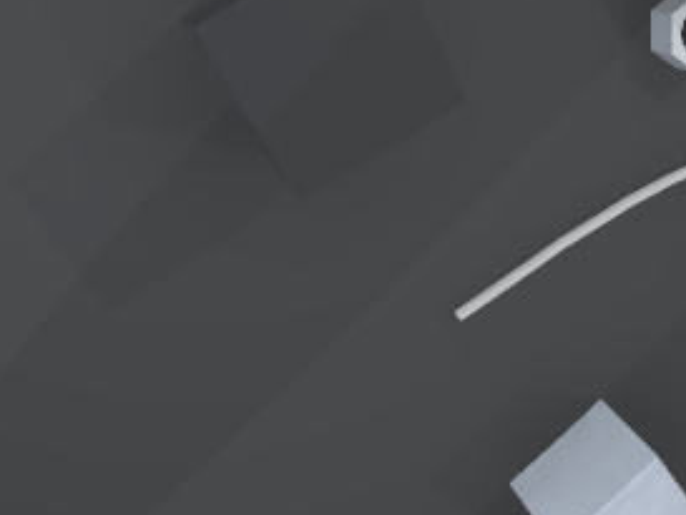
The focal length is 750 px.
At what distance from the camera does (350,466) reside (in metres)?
0.218

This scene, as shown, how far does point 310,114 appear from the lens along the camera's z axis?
138 millimetres

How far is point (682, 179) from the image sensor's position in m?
0.210

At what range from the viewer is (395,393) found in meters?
0.212

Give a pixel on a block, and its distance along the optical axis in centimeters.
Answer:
[616, 513], 20.6 centimeters

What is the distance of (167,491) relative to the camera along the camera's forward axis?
20.5 centimetres

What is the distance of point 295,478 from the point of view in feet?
0.703

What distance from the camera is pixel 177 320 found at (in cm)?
18.7

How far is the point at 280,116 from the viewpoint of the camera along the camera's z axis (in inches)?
5.37
